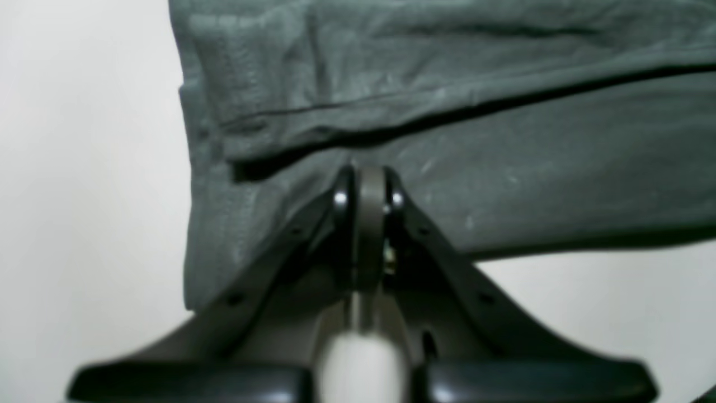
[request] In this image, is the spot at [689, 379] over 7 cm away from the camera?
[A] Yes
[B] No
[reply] [A]
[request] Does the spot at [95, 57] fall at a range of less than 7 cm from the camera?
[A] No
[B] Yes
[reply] [A]
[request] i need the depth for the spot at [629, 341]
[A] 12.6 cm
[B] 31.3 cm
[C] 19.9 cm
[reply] [A]
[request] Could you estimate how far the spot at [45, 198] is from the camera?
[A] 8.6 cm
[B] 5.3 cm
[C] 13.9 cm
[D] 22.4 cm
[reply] [C]
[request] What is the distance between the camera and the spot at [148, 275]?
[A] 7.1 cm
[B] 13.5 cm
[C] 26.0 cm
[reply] [B]
